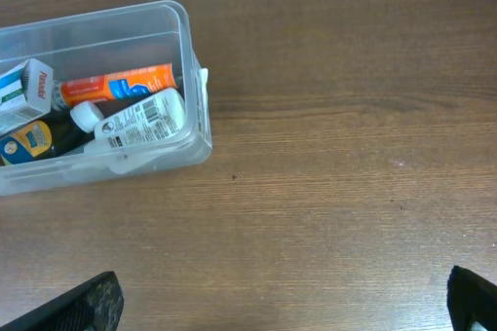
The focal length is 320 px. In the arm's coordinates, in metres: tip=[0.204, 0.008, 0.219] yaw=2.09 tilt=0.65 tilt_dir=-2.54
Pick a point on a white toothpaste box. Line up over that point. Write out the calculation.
White toothpaste box: at (12, 100)
Where the gripper would land: (287, 258)
Error right in the image ≈ -0.265 m
Error up in the image ≈ 0.148 m
Image right, in the arm's axes = (cos(yaw), sin(yaw)) = (cos(2.09), sin(2.09)) = (-0.496, 0.868)
Image up, in the arm's axes = (-sin(yaw), cos(yaw)) = (-0.868, -0.496)
Move = error right * image right + error up * image up = -0.265 * (-0.496, 0.868) + 0.148 * (-0.868, -0.496) = (0.003, -0.303) m
Goal = tip + move = (0.204, 0.008) + (0.003, -0.303) = (0.207, -0.295) m
Length of the move = sqrt(0.003^2 + (-0.303)^2) = 0.303 m
Lined up before the move (within 0.02 m)? 0.303 >= 0.02, so no
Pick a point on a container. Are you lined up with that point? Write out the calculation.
Container: at (133, 37)
Where the gripper would land: (287, 258)
Error right in the image ≈ -0.147 m
Error up in the image ≈ 0.210 m
Image right, in the arm's axes = (cos(yaw), sin(yaw)) = (cos(2.09), sin(2.09)) = (-0.496, 0.868)
Image up, in the arm's axes = (-sin(yaw), cos(yaw)) = (-0.868, -0.496)
Move = error right * image right + error up * image up = -0.147 * (-0.496, 0.868) + 0.210 * (-0.868, -0.496) = (-0.109, -0.232) m
Goal = tip + move = (0.204, 0.008) + (-0.109, -0.232) = (0.095, -0.224) m
Length of the move = sqrt((-0.109)^2 + (-0.232)^2) = 0.256 m
Lined up (within 0.02 m)? 0.256 >= 0.02, so no
